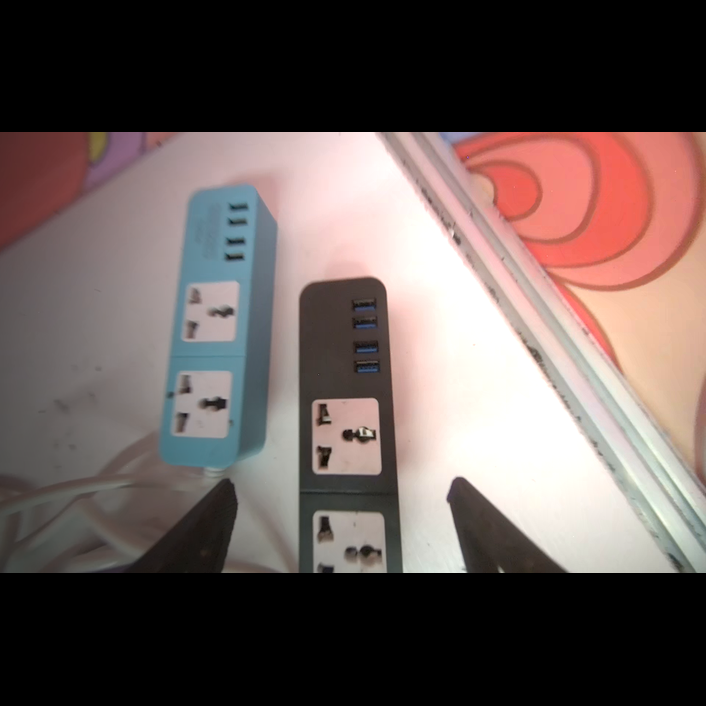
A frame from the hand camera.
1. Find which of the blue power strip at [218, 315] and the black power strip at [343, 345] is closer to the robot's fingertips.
the black power strip
